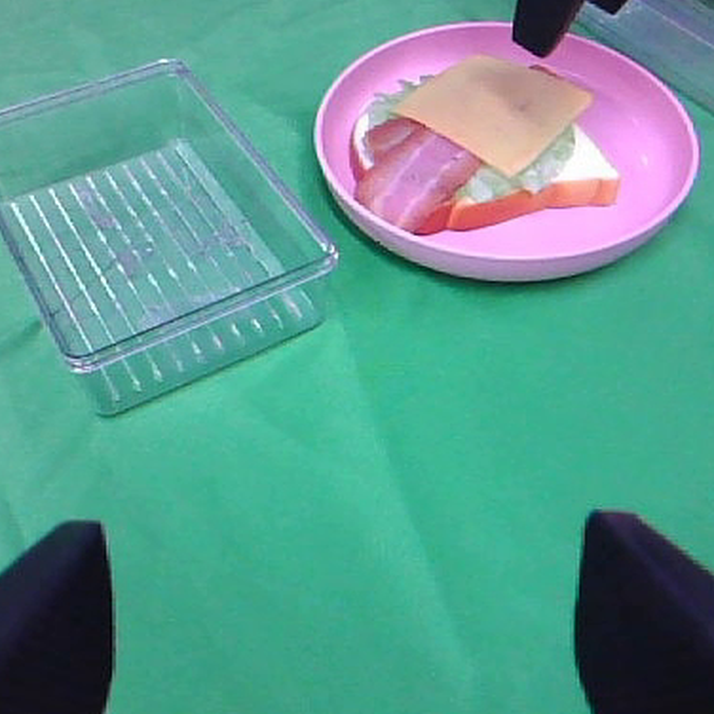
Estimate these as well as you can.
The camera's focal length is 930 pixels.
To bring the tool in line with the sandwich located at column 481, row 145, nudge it right.
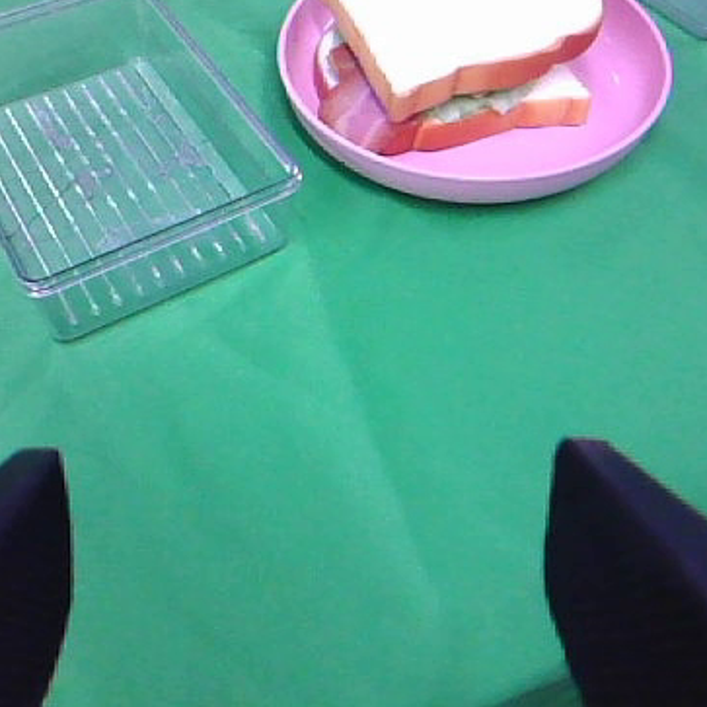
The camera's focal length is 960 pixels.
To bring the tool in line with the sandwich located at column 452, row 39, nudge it right.
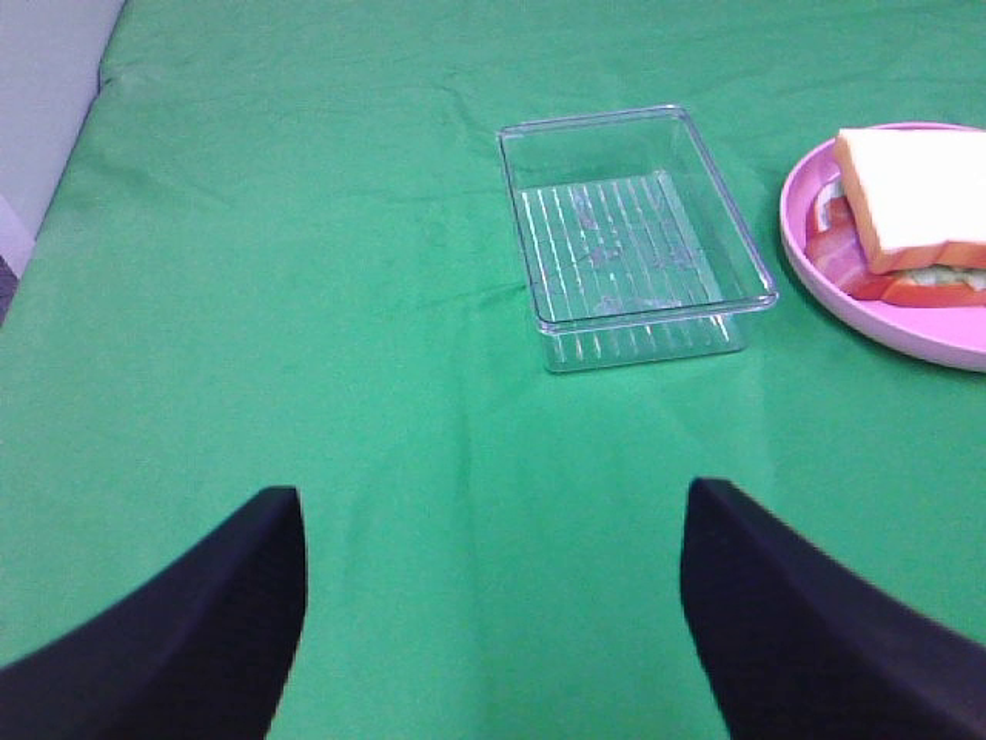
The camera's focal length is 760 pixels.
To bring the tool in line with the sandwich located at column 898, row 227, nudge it right.
